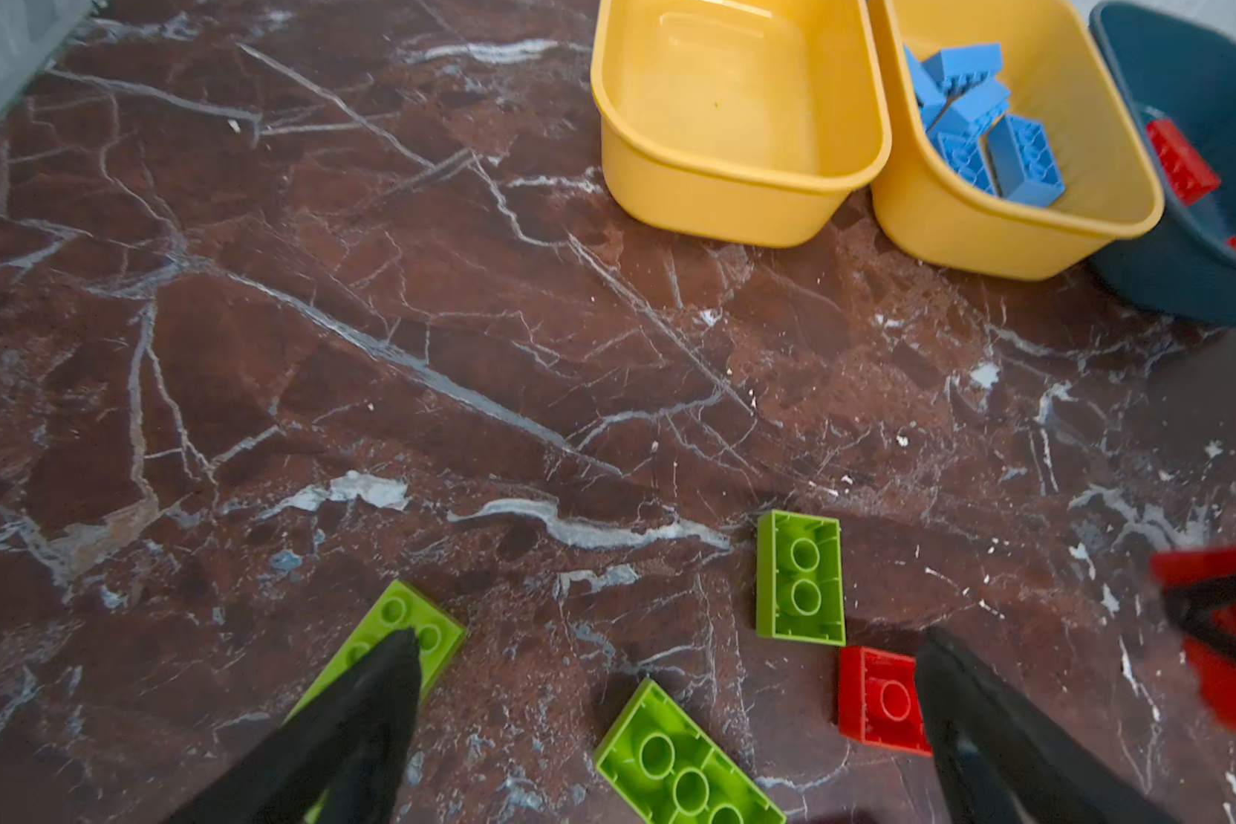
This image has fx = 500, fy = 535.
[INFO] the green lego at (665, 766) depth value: 7 inches
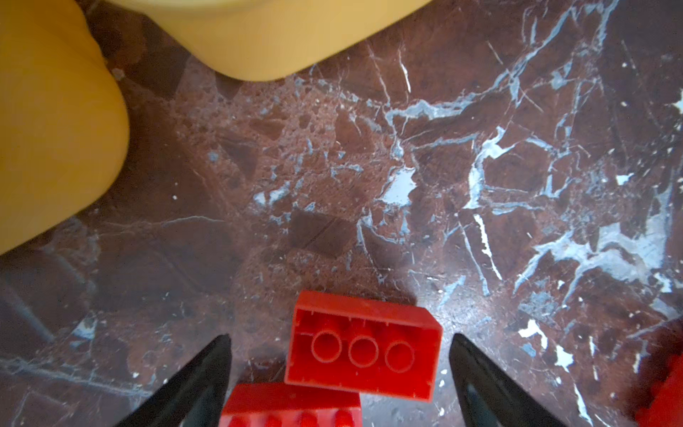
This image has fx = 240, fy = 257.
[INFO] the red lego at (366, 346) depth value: 4 inches
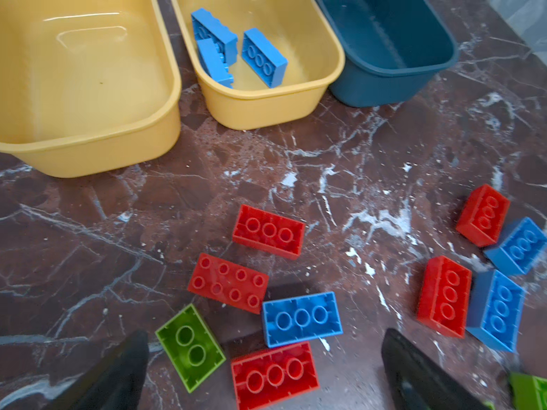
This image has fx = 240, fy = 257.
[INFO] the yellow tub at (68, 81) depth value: 11 inches
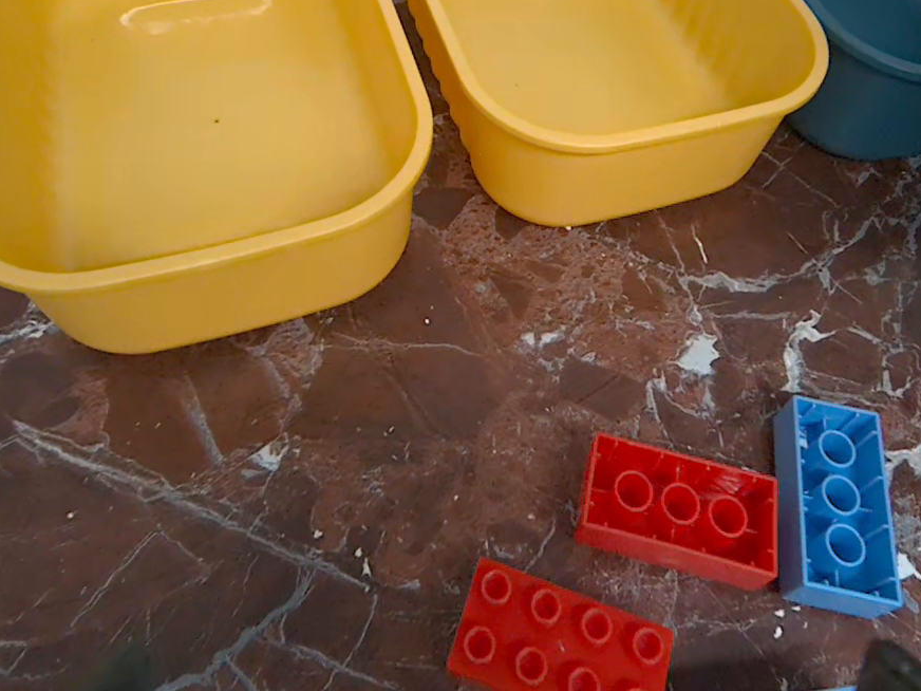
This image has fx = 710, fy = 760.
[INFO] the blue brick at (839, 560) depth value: 10 inches
